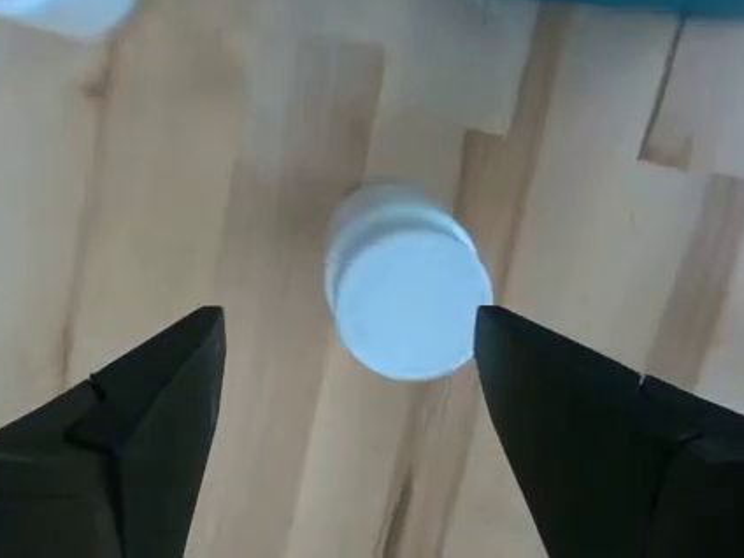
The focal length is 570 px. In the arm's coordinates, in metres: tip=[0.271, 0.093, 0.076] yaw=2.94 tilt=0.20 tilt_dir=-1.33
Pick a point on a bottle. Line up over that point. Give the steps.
Bottle: pixel (404, 285)
Going straight down, the gripper lands at: (363, 309)
Offset right in the picture ≈ 0.009 m
Offset up in the picture ≈ 0.005 m
Picture right, in the arm's axes = (cos(yaw), sin(yaw)) = (cos(2.94), sin(2.94)) = (-0.980, 0.200)
Picture up, in the arm's axes = (-sin(yaw), cos(yaw)) = (-0.200, -0.980)
Move = offset right · picture right + offset up · picture up = 0.009 · (-0.980, 0.200) + 0.005 · (-0.200, -0.980) = (-0.010, -0.003) m
Target = tip + move = (0.271, 0.093) + (-0.010, -0.003) = (0.261, 0.090) m
Distance to move = √((-0.010)² + (-0.003)²) = 0.010 m
Lined up before the move (within 0.02 m)? 0.010 < 0.02, so yes
